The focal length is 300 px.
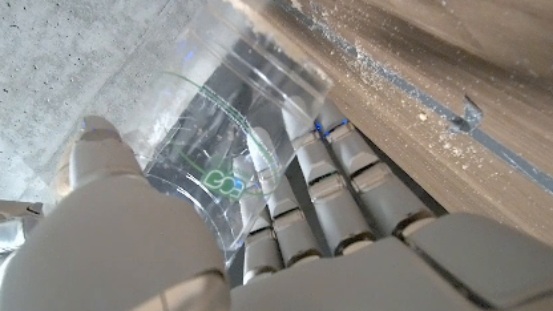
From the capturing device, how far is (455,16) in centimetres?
15.1

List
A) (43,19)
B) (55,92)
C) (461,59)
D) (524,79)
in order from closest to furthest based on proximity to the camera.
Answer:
(524,79) < (461,59) < (43,19) < (55,92)

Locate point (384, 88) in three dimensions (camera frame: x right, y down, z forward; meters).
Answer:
(0.101, -0.057, 0.297)

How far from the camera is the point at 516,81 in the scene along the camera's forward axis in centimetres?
14.7

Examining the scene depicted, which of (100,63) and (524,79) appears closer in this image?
(524,79)

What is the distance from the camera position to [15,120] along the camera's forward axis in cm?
77.8

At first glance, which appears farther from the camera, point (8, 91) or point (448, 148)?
point (8, 91)

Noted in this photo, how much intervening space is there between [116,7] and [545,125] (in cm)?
89.2

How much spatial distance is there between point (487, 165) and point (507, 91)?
0.094m

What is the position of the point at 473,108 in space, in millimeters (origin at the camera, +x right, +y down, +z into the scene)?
(118, -25, 192)

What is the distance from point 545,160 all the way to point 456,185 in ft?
0.536

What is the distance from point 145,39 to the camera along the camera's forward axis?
845 mm

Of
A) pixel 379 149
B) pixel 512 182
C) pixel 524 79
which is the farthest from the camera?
pixel 379 149

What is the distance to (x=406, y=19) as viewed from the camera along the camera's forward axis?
18.6 cm

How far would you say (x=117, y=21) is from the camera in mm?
790

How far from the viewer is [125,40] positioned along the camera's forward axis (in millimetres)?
820

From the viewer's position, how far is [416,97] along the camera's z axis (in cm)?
25.0

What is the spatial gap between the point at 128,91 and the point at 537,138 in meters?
0.958

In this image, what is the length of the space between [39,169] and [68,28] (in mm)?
430

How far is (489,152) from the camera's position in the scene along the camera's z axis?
0.702ft

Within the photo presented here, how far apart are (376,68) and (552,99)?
152mm

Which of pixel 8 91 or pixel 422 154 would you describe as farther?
pixel 8 91

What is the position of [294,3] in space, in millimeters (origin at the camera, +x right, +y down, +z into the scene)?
(17, -150, 340)
